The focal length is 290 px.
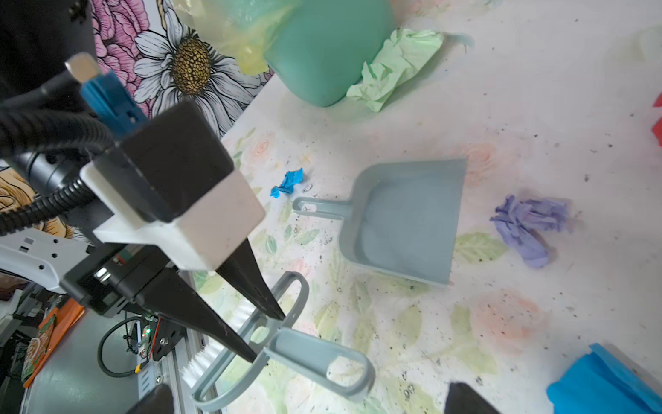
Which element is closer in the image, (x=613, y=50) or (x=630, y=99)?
(x=630, y=99)

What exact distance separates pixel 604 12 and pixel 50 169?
470 mm

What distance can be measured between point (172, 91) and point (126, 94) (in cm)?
64.7

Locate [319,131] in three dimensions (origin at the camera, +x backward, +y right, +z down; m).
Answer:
(-0.480, -0.021, -0.111)

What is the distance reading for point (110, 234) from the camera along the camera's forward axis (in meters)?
0.120

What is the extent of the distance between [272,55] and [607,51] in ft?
1.212

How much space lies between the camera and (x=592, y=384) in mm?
171

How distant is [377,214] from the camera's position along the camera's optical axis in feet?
1.102

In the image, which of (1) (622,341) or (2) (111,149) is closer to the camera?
(2) (111,149)

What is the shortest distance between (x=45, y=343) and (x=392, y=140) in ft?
3.306

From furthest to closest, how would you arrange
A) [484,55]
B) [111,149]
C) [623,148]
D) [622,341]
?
[484,55]
[623,148]
[622,341]
[111,149]

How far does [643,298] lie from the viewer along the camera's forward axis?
19.4 cm

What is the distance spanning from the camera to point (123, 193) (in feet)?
0.293

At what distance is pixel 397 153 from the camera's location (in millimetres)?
367

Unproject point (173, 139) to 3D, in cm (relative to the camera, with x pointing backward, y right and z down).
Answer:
(-8.4, -4.7, -1.9)

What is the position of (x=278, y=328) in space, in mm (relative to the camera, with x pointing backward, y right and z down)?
(-174, -34, 73)

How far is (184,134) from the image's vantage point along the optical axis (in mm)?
87

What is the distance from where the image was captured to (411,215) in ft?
1.024

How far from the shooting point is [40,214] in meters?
0.128

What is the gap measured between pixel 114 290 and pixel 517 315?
0.268m

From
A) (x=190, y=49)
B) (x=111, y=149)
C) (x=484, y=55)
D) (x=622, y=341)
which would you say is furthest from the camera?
(x=190, y=49)

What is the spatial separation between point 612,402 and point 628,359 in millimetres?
34

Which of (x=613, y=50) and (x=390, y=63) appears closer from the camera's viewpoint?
(x=613, y=50)
